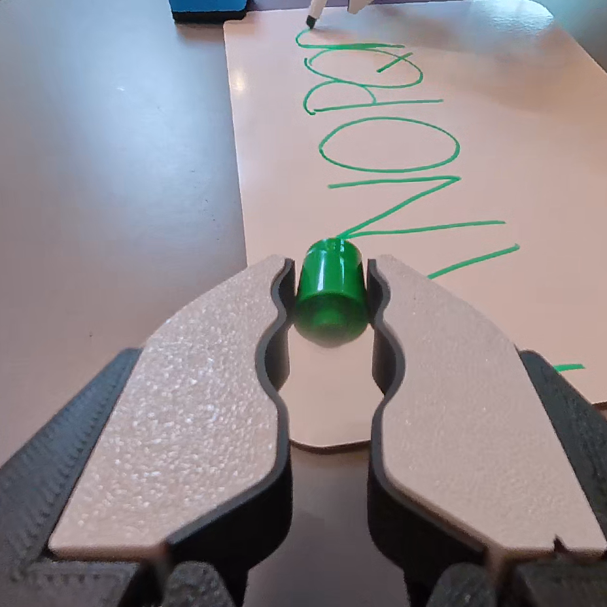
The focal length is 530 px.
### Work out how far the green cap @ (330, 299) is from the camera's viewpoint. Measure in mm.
About 120 mm.

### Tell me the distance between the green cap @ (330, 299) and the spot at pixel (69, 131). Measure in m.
Approximately 0.228 m.

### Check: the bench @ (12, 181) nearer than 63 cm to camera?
Yes.

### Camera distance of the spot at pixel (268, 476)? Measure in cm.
It's about 7.3 cm away.

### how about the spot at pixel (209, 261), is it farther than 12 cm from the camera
Yes.

